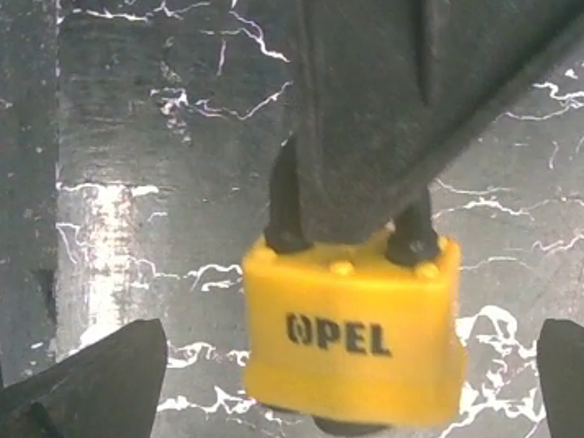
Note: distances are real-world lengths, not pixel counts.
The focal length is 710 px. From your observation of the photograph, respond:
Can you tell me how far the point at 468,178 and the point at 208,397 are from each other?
0.525ft

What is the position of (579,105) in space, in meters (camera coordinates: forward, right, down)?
(0.337, 0.141, -0.056)

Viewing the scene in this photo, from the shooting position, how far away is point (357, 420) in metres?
0.149

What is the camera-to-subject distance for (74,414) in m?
0.107

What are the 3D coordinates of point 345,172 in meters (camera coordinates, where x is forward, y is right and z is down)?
(0.129, 0.010, -0.008)

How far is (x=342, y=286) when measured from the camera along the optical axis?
13.8 cm

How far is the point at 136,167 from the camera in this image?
0.330 meters

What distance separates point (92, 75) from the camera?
33.0 centimetres

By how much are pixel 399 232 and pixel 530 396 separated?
23.6 centimetres

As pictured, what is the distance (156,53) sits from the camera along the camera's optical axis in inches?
13.03

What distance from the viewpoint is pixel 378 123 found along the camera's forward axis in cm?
12.3

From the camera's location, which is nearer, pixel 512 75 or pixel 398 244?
pixel 512 75

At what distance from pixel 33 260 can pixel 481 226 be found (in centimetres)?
20.8

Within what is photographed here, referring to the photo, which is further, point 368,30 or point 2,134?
point 2,134

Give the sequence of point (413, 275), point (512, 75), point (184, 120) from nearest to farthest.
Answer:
point (512, 75), point (413, 275), point (184, 120)

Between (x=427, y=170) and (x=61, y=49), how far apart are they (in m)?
0.250

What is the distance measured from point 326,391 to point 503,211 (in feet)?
0.702

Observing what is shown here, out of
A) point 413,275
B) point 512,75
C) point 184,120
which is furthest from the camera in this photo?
point 184,120

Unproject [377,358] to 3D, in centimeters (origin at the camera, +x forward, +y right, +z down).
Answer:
(14.2, 1.7, 2.8)

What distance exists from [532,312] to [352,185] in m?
0.238

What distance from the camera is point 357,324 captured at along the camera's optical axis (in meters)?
0.140

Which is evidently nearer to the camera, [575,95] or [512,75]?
[512,75]

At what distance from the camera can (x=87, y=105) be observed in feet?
1.084
